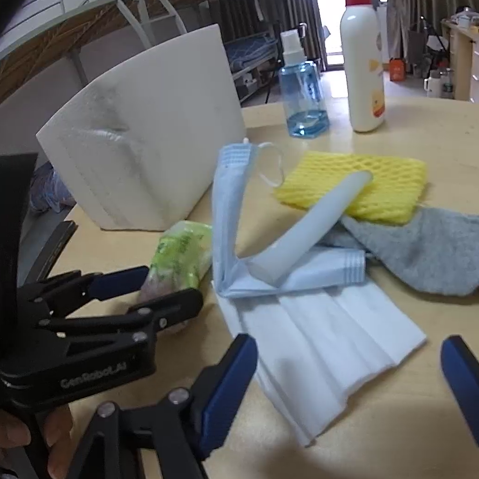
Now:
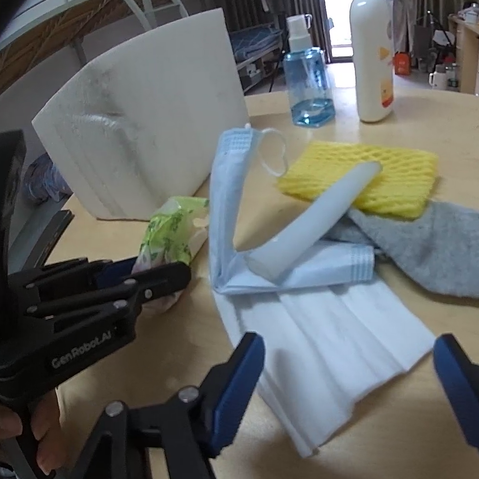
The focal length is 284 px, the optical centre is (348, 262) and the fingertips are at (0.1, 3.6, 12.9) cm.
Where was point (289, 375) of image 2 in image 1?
[290, 373]
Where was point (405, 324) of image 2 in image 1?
[396, 321]
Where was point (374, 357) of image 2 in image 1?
[367, 352]
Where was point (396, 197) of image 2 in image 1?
[386, 204]
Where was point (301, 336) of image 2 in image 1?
[299, 335]
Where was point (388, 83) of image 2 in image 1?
[379, 94]
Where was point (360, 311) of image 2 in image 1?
[353, 311]
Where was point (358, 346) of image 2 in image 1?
[353, 343]
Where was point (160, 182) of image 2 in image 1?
[163, 191]
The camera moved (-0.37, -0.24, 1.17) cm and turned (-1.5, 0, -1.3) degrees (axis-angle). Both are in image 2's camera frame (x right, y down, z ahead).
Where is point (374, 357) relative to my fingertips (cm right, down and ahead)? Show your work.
Match in image 1: (367, 352)
Lens distortion: small
With the camera's turn undone = (367, 352) rotated by (1.5, 0, 1.3) degrees = (365, 344)
Shift in y = 344 - 357 = -13 px
Pixels from centre = 344 - 262 = 82 px
Depth = (focal length · move down - pixels from centre · move ahead) / shift = (284 · (-0.24) - 82 · 1.17) / (-13) = (-68.16 - 95.94) / (-13) = -164.1 / (-13) = 12.6 cm
Right of the camera ≈ 1.2 cm
Down from the camera ≈ 4.4 cm
From the fingertips = (right, down, depth) - fingertips = (1.2, 4.4, 12.6) - (0.1, 3.6, 12.9) = (1.1, 0.8, -0.3) cm
Is that point where the fingertips would close? yes
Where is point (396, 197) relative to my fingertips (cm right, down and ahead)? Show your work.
Match in image 1: (386, 204)
Lens distortion: small
With the camera's turn undone = (386, 204) rotated by (1.5, 0, 1.3) degrees = (388, 197)
Shift in x = 388 - 396 = -8 px, too small to triangulate
Estimated depth ≈ 17.0 cm
Right of the camera ≈ 3.0 cm
Down from the camera ≈ -4.1 cm
From the fingertips = (right, down, depth) - fingertips = (3.0, -4.1, 17.0) - (0.1, 3.6, 12.9) = (2.9, -7.7, 4.1) cm
Is that point where the fingertips would close? no
